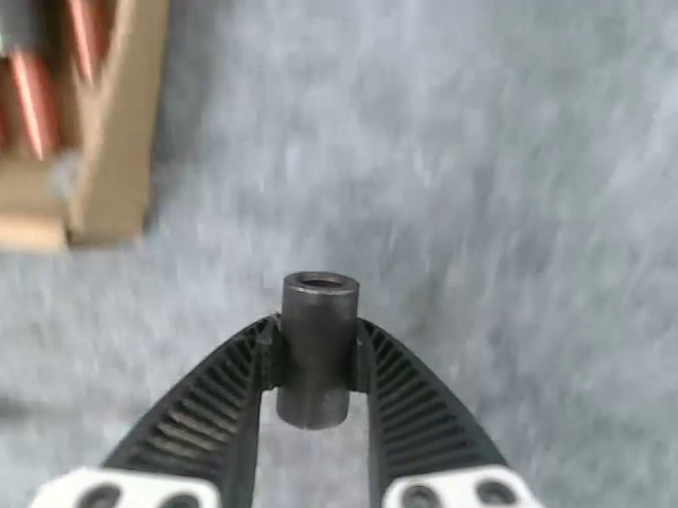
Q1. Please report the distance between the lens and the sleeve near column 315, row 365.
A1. 0.113 metres

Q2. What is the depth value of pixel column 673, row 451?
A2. 0.150 metres

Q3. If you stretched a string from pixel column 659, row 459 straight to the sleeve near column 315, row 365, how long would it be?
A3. 0.119 metres

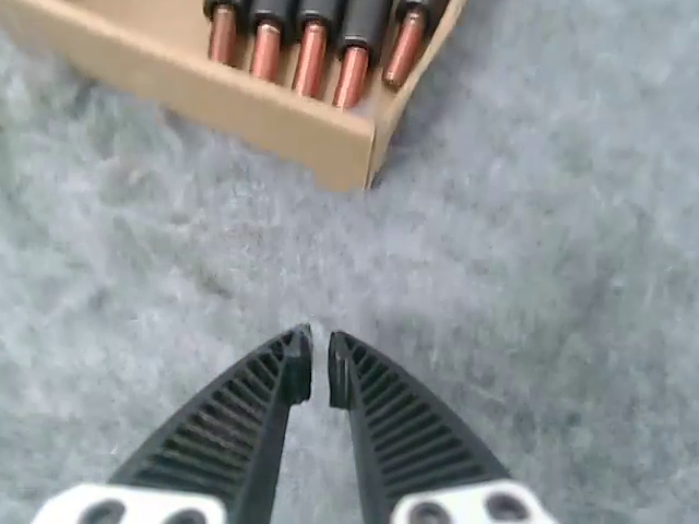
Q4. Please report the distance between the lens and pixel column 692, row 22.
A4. 0.230 metres

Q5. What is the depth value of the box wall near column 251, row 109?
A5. 0.184 metres

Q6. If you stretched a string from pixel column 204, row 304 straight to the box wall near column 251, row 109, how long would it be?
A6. 0.076 metres

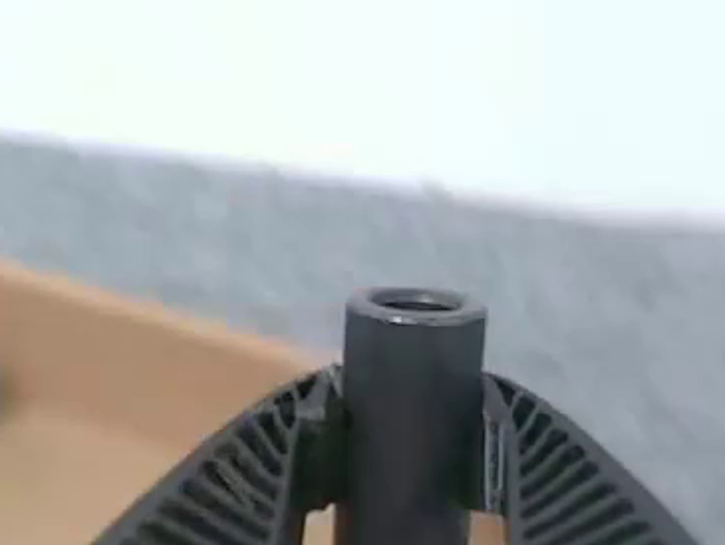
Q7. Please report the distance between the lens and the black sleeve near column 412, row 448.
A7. 0.115 metres

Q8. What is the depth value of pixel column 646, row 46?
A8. 0.349 metres

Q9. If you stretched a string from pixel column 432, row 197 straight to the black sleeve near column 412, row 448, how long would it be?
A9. 0.299 metres

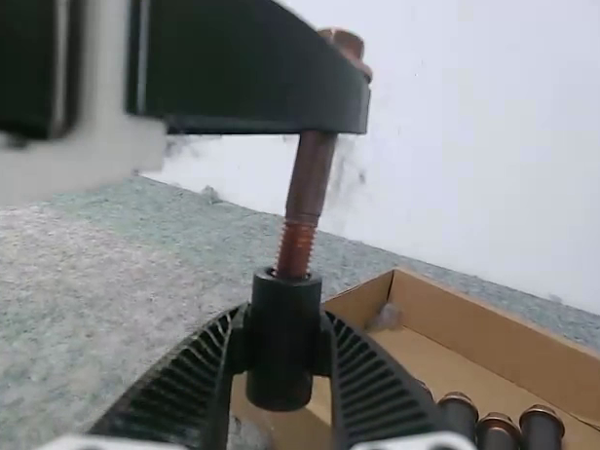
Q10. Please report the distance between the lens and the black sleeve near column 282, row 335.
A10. 0.115 metres

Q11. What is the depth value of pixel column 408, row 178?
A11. 0.467 metres

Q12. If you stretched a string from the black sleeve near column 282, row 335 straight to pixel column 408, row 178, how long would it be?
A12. 0.380 metres

